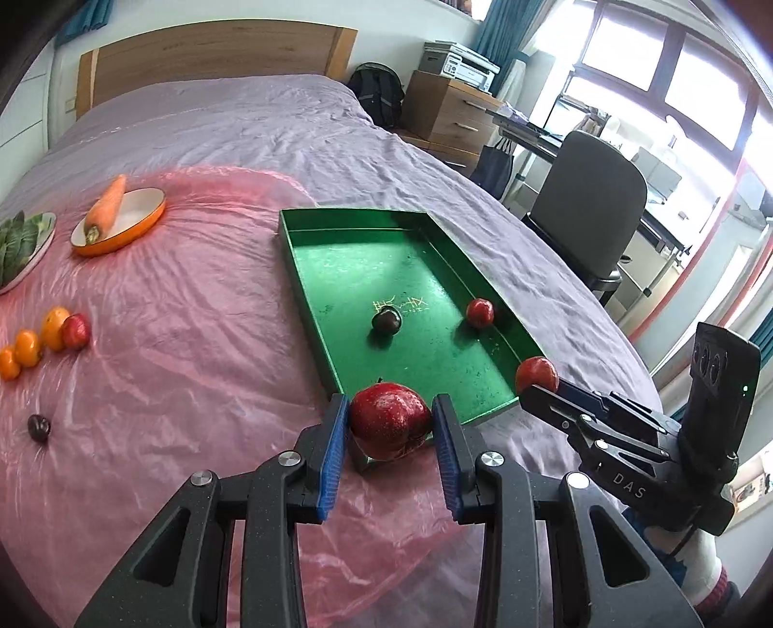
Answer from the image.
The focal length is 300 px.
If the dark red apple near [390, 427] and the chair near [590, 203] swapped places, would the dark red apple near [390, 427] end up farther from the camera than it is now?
Yes.
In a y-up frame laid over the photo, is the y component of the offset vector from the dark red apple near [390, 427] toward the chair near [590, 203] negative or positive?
Positive.
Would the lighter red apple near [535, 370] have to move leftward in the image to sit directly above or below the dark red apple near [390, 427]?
Yes.
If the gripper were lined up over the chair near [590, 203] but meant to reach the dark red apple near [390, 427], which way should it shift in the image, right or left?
Left.
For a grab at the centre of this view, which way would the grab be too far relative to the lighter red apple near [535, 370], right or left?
Left.
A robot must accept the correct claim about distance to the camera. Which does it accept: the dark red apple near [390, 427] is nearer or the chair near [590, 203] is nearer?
The dark red apple is nearer.
